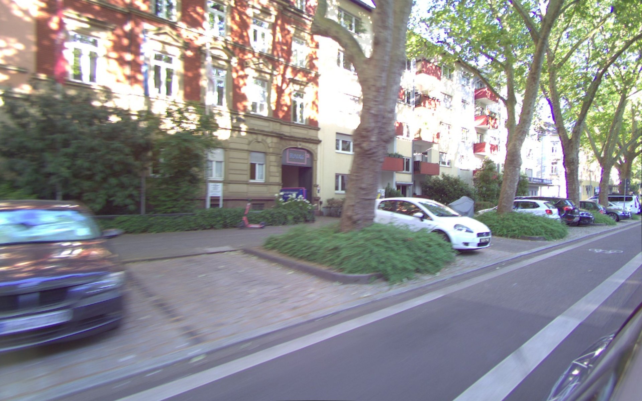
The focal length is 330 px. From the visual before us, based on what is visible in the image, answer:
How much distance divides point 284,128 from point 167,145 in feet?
28.3

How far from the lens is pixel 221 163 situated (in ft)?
56.7

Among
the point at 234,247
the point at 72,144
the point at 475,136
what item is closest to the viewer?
the point at 234,247

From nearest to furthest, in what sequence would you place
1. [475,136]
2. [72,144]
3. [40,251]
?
1. [40,251]
2. [72,144]
3. [475,136]

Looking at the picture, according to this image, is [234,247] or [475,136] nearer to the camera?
[234,247]

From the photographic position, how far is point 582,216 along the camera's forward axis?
18.7 meters

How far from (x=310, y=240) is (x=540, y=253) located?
21.8ft

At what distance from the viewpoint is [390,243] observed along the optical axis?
675 cm

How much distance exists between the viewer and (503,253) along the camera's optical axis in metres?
9.09

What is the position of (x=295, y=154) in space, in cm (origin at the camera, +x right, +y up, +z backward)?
(-130, 251, -2054)

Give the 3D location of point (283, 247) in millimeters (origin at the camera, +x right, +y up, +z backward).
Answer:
(-803, -1178, -7947)

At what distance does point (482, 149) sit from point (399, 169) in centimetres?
1370

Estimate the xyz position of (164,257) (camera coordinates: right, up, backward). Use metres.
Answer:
(-3.60, -1.38, -7.86)

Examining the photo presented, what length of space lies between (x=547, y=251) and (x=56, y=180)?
1497cm

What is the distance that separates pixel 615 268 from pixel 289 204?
11907 mm

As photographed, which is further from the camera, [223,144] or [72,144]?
[223,144]

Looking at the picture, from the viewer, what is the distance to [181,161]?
12515 millimetres

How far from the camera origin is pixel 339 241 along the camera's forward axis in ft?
22.1

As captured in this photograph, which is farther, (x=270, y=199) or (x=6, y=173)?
(x=270, y=199)

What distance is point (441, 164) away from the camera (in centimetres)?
3123

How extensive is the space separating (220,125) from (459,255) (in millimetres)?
10472

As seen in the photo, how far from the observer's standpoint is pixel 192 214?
12776 mm

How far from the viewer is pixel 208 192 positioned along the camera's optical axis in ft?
50.0
